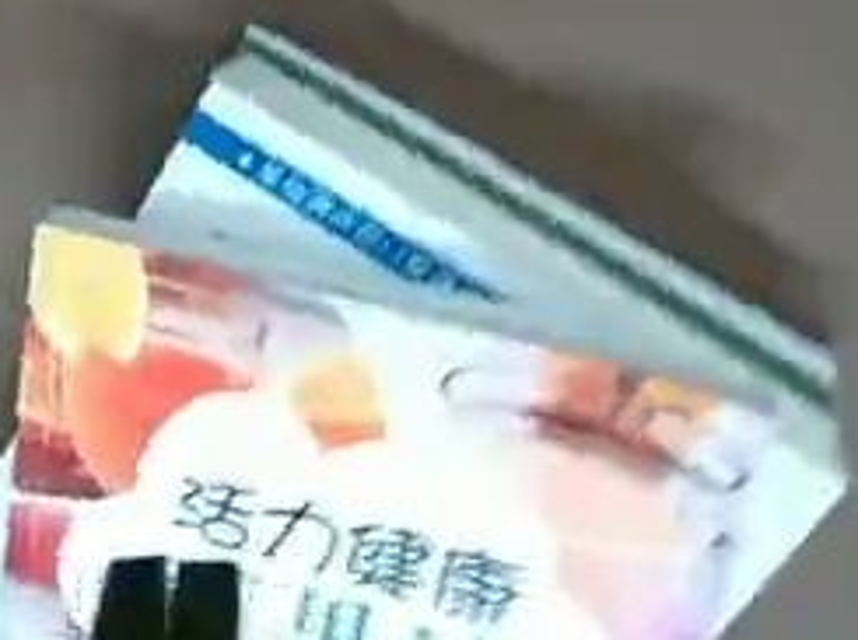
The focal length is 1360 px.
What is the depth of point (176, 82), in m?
0.369
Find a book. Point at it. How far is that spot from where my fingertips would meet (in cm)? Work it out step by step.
Where the fingertips would meet: pixel (178, 617), depth ≈ 15.6 cm
Book: pixel (471, 512), depth ≈ 31.4 cm
Forward = object depth - fingertip depth = 31.4 - 15.6 = 15.8 cm
Right of the fingertips ≈ 5.9 cm
Down from the fingertips ≈ 3.1 cm
Straight-line distance = √(forward² + right² + down²) = √(15.8² + 5.9² + 3.1²) = 17.1 cm
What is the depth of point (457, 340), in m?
0.304
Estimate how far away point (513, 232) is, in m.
0.324
